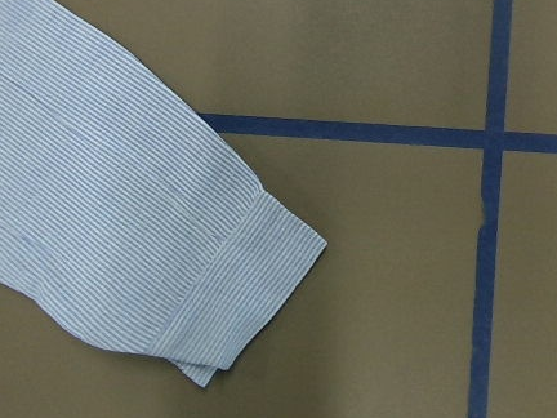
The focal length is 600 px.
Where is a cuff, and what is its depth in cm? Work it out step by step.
Position in the image: (272, 250)
Edges: (191, 363), (294, 216)
Size in pixels = √((294 − 191)² + (363 − 216)²) = 179 px
Actual size ≈ 9.4 cm
Depth = focal length × actual size ÷ size in pixels = 600 × 9.4 ÷ 179 = 31.5 cm
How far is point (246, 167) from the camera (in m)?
0.317
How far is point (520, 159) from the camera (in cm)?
31.1
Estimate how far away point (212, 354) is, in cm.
30.9
